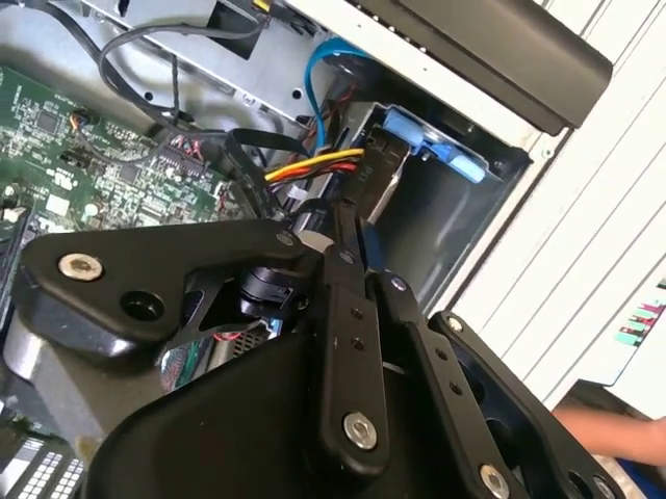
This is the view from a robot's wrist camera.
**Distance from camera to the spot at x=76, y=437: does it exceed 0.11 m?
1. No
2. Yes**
1. No

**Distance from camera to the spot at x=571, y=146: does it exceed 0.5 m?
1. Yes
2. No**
2. No

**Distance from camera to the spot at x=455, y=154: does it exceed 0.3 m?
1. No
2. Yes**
1. No

